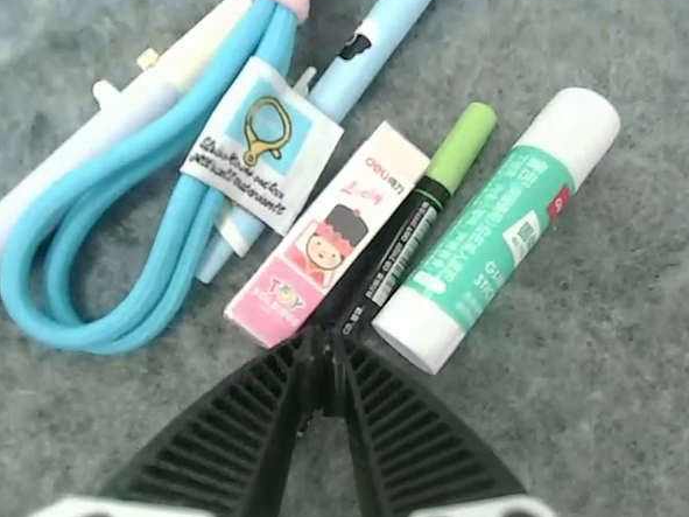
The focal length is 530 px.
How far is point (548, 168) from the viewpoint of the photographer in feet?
0.421

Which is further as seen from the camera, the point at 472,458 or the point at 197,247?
the point at 197,247

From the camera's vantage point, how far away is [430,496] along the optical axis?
0.080 meters

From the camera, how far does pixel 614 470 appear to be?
0.141 meters

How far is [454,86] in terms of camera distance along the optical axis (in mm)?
145

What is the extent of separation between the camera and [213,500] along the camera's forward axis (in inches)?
3.21

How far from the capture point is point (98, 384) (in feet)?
0.415

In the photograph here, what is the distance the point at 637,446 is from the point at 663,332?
32 millimetres

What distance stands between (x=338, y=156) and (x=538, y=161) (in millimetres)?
50

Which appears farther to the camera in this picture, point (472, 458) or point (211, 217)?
point (211, 217)

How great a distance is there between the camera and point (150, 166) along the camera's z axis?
12.2 cm

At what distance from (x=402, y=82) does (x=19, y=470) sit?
5.28 inches

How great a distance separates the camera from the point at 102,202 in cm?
12.3

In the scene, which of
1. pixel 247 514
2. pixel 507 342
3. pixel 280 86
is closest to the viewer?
pixel 247 514

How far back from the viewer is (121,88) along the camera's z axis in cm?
13.2

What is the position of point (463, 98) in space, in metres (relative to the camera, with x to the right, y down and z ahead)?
(0.033, -0.044, 0.145)

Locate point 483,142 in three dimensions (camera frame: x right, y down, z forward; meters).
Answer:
(0.037, -0.031, 0.140)

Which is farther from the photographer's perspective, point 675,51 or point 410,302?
point 675,51

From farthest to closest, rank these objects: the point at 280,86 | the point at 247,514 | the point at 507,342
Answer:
the point at 507,342 > the point at 280,86 > the point at 247,514

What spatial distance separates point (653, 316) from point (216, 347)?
118mm

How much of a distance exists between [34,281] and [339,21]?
3.95 inches

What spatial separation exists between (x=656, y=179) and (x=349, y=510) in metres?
0.124

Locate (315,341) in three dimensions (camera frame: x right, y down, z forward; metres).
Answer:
(-0.007, 0.019, 0.119)
